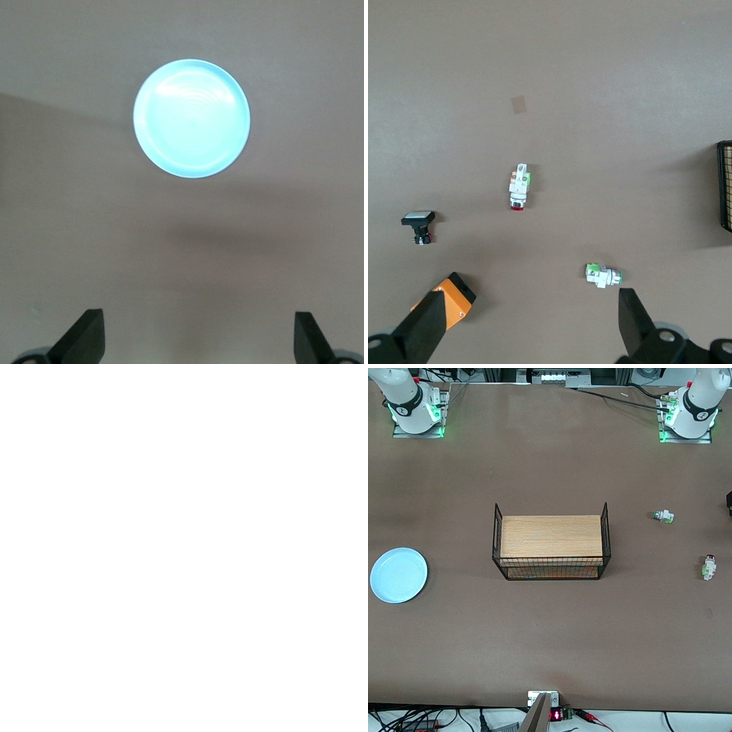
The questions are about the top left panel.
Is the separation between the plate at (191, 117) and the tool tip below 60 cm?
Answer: Yep.
